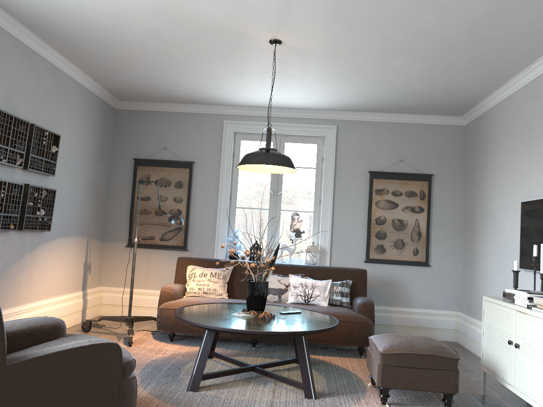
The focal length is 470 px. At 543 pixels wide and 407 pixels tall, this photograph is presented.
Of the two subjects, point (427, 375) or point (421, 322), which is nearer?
point (427, 375)

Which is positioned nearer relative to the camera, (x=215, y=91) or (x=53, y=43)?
(x=53, y=43)

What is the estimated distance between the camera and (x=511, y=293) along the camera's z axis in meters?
3.55

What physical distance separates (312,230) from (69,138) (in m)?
2.99

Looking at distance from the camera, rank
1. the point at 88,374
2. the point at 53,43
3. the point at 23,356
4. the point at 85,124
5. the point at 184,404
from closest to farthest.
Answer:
1. the point at 23,356
2. the point at 88,374
3. the point at 184,404
4. the point at 53,43
5. the point at 85,124

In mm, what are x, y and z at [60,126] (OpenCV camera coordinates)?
(-2138, -745, 4759)

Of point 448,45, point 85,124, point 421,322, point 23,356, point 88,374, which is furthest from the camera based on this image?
point 421,322

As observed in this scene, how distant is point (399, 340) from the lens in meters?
3.33

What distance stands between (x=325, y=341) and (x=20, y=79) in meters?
3.59

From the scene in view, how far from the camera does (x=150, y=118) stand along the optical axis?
6.10 metres

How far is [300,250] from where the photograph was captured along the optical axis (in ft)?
19.4

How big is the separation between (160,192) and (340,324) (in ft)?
9.38

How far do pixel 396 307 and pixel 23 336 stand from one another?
428 centimetres

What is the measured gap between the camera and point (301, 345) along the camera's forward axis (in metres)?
3.37

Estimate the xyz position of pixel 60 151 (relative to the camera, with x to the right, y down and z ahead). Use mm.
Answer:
(-2150, -500, 4785)

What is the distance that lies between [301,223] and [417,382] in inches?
118

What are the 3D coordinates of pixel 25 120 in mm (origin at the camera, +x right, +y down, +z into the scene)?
(-2106, -688, 4020)

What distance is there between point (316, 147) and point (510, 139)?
2.25 m

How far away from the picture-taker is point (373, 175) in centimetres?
584

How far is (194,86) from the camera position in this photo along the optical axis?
5.25 m

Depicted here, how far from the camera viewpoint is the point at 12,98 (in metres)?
3.96

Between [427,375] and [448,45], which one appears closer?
[427,375]

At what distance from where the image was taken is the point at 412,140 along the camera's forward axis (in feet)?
19.3
